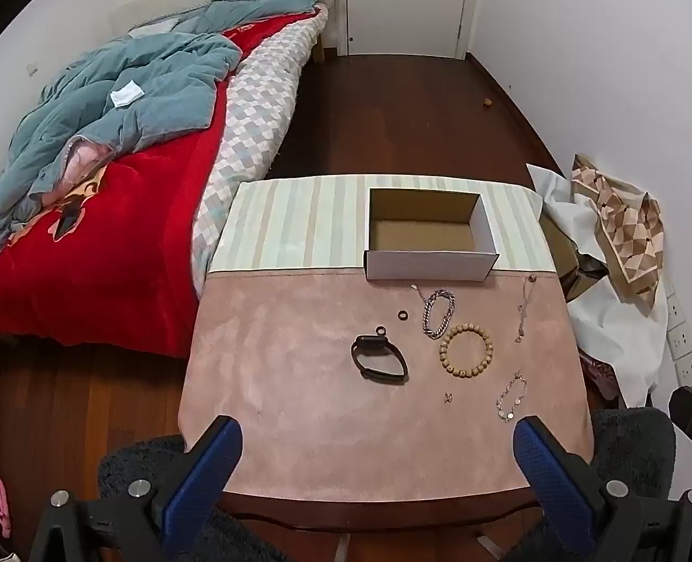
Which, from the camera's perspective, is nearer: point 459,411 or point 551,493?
point 551,493

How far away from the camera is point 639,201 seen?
2.233ft

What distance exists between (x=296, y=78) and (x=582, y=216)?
3.358 feet

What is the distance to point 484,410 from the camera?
37.1cm

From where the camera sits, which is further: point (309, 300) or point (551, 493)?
point (309, 300)

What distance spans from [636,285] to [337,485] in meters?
0.884

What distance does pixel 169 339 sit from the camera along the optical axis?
24.15 inches

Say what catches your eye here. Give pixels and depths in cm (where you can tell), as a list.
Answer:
- thin necklace (524, 307)
- wooden bead bracelet (466, 350)
- red blanket (103, 247): 50.4 cm
- pink table cloth (293, 387): 40.4 cm
- coin-charm bracelet (511, 397)
- black watch band (380, 360)

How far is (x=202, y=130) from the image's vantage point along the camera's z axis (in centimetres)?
65.9

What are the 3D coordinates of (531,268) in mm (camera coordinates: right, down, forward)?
(302, -28, 480)

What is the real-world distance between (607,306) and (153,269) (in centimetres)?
108.7

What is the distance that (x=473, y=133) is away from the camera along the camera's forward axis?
56.40 inches

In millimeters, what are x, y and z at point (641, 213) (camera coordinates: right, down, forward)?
(877, -244, 685)

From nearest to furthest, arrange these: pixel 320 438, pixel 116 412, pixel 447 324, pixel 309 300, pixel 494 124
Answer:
pixel 320 438
pixel 447 324
pixel 309 300
pixel 116 412
pixel 494 124

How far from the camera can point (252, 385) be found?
1.336 feet

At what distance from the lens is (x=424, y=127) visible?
1.449m

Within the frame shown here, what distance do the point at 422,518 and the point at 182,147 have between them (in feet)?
2.644

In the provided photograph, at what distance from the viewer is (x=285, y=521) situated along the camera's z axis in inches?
12.90
